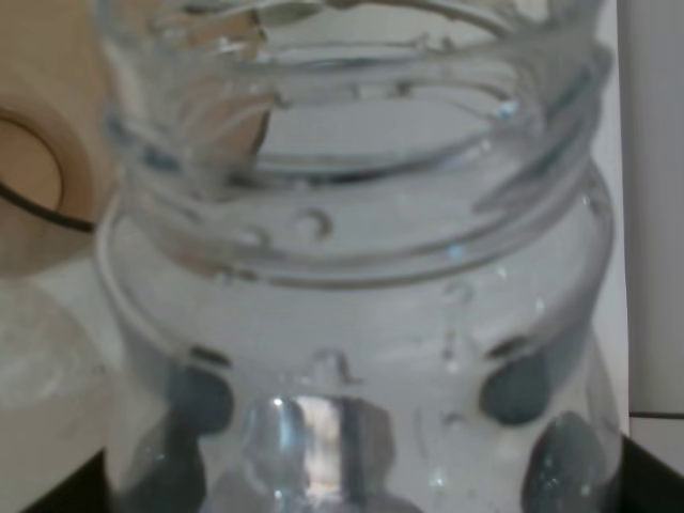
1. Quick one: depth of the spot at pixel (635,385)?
It's 40.6 centimetres away.
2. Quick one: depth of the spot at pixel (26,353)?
It's 19.4 centimetres away.
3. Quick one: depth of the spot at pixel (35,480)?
It's 19.5 centimetres away.
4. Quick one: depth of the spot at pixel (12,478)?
It's 19.4 centimetres away.
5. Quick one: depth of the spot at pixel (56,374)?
It's 19.8 centimetres away.
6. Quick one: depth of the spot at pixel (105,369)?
It's 20.5 centimetres away.
